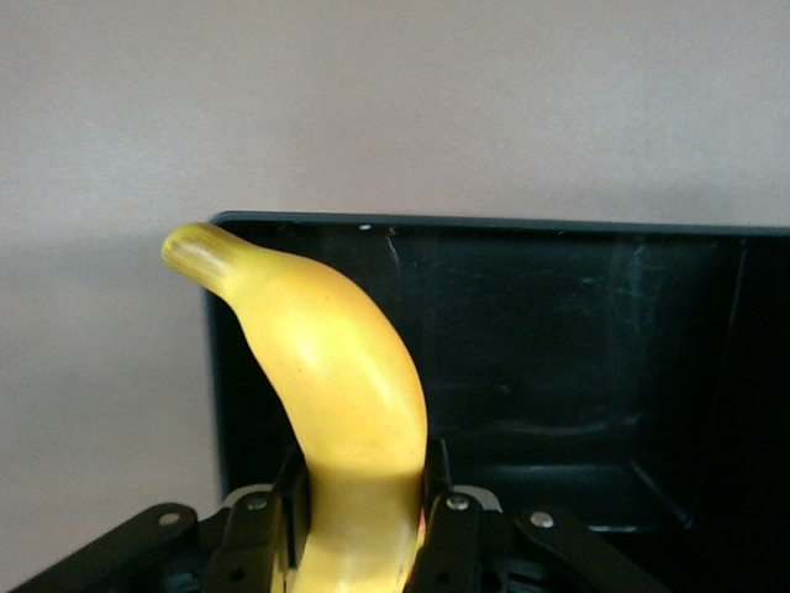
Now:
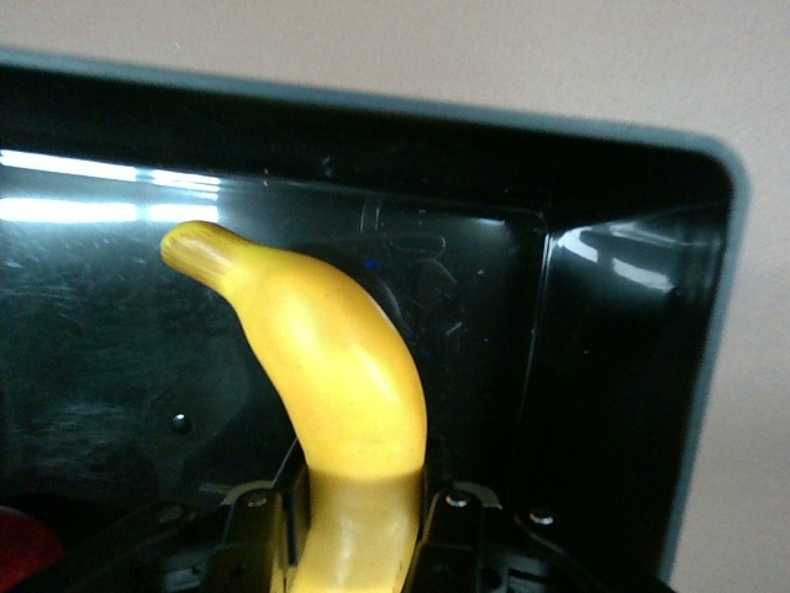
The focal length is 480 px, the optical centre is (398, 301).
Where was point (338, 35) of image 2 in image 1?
[608, 132]
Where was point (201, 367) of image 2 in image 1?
[516, 354]
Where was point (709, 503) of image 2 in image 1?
out of view
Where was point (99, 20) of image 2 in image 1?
[452, 136]
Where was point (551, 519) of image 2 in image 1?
on the gripper
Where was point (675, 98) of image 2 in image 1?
out of view
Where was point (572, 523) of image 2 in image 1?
on the gripper
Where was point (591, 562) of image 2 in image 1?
on the gripper
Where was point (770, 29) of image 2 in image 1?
out of view
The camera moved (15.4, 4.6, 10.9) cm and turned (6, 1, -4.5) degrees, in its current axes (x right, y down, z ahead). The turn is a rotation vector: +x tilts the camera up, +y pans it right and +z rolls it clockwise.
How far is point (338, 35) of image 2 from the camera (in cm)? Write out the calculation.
Same point in image 1: (608, 132)
Lens distortion: small
Without the rotation = (608, 132) rotated by (-6, -1, 4.5) degrees = (602, 204)
Shift in x = 602 - 338 = 264 px
Pixels from centre = 602 - 398 = 204 px
Depth = (focal length * move right - pixels from centre * move ahead) / shift = (480 * 15.4 - 204 * 10.9) / 264 = (7392 - 2223.6) / 264 = 5168.4 / 264 = 19.6 cm
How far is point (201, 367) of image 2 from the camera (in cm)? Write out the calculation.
Same point in image 1: (516, 354)
Lens distortion: small
Without the rotation = (516, 354) rotated by (-6, -1, 4.5) degrees = (503, 414)
Shift in x = 503 - 201 = 302 px
Pixels from centre = 503 - 398 = 105 px
Depth = (focal length * move right - pixels from centre * move ahead) / shift = (480 * 15.4 - 105 * 10.9) / 302 = (7392 - 1144.5) / 302 = 6247.5 / 302 = 20.7 cm
